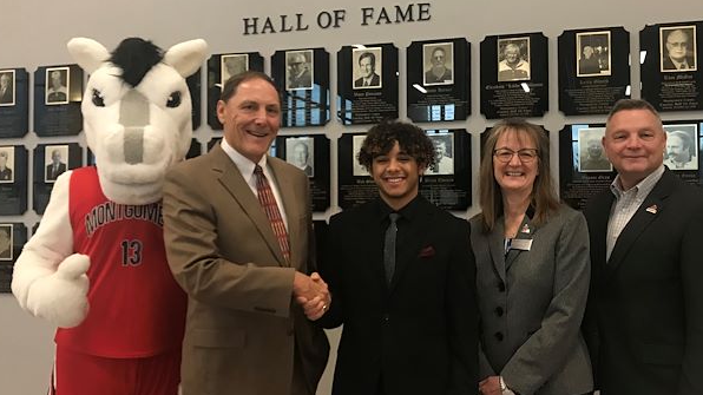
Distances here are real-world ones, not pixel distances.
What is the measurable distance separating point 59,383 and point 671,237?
71.0 inches

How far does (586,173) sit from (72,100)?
2291 millimetres

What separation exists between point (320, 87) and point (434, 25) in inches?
21.2

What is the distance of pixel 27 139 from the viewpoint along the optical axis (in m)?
3.06

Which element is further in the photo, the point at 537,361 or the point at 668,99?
the point at 668,99

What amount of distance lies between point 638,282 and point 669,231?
160mm

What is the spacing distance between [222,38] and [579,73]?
153 cm

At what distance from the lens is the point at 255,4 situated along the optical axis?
9.19ft

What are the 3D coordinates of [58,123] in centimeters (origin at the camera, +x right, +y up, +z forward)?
(-135, 34, 301)

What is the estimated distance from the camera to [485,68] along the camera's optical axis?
8.20ft

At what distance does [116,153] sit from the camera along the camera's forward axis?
186 cm

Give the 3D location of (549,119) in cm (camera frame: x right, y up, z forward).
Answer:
(76, 30, 243)

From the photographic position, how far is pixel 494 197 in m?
1.89

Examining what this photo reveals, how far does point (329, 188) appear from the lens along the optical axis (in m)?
2.68

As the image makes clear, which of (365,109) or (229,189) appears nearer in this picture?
(229,189)

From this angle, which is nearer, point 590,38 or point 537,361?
point 537,361

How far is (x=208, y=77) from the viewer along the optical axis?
9.32 feet

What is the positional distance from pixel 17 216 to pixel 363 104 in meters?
1.73

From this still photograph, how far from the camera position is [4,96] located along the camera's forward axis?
309cm

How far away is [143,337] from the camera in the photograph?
188cm

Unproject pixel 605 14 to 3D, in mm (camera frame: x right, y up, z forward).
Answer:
(970, 698, 2386)
